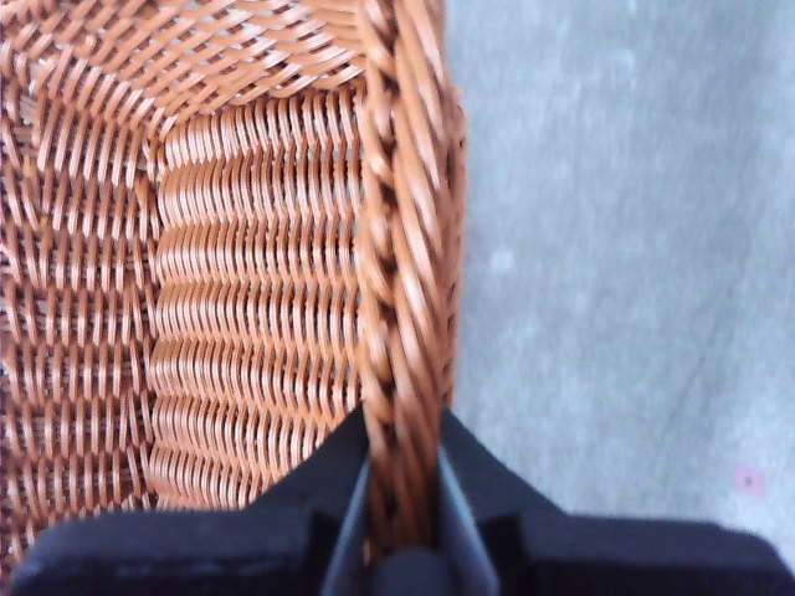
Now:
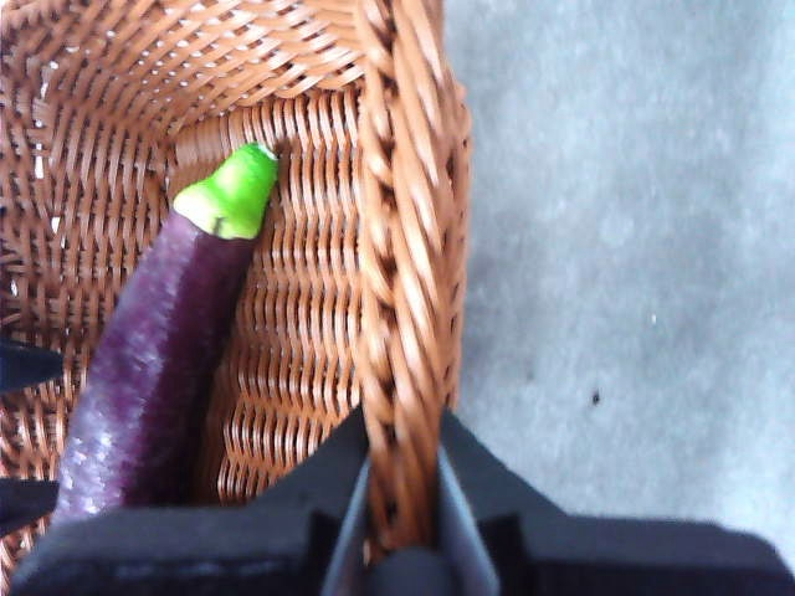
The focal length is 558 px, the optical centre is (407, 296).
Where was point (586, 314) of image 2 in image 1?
hidden
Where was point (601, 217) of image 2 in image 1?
hidden
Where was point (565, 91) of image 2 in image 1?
hidden
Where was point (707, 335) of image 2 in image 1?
hidden
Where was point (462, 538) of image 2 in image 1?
on the gripper
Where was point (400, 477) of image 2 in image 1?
moved
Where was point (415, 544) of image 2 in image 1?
on the gripper
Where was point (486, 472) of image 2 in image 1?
on the gripper
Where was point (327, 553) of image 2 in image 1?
on the gripper
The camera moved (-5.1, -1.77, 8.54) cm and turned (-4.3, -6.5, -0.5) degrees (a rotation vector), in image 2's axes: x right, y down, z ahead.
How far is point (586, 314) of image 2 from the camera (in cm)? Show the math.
In image 1: hidden, so can't triangulate
Depth ≈ 19.9 cm
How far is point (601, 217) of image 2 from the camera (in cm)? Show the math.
In image 1: hidden, so can't triangulate
Depth ≈ 20.1 cm
